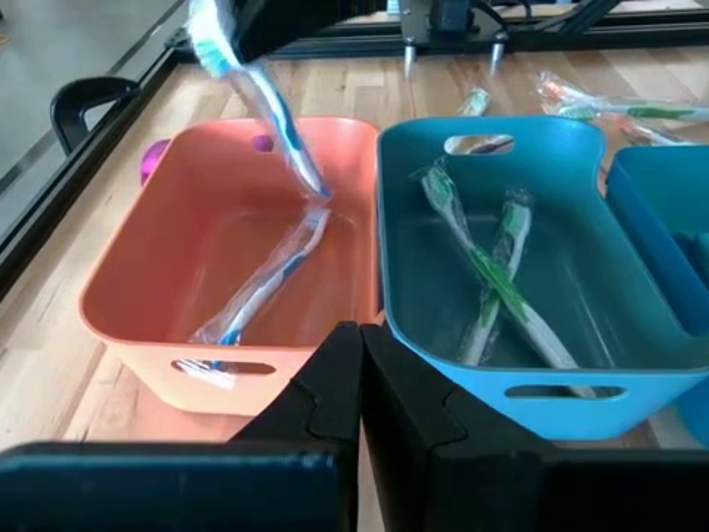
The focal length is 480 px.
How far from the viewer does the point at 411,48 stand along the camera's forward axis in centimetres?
60.3

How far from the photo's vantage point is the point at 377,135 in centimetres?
32.6

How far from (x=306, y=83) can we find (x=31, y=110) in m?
2.734

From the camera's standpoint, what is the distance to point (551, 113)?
0.497m

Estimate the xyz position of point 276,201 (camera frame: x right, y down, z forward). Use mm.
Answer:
(-62, -51, 375)

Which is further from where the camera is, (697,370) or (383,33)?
(383,33)

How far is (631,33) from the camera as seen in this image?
603 mm

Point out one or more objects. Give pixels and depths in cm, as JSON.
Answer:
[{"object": "orange bin", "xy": [158, 253], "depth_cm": 28.6}, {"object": "blue toothbrush", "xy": [260, 90], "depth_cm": 21.0}]

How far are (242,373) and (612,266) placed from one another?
22.1 cm

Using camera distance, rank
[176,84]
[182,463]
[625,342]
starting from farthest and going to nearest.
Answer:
[176,84] → [625,342] → [182,463]

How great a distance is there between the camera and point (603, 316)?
0.292 meters

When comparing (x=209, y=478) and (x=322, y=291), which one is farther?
(x=322, y=291)

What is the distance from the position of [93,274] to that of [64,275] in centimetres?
14.4

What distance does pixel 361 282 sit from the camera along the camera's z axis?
1.063 ft

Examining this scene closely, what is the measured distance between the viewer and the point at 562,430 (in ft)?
0.768

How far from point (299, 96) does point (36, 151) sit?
225.5 cm

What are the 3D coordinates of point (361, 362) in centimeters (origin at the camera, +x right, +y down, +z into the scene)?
(0.1, 1.7, 8.5)

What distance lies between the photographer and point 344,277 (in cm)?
32.8
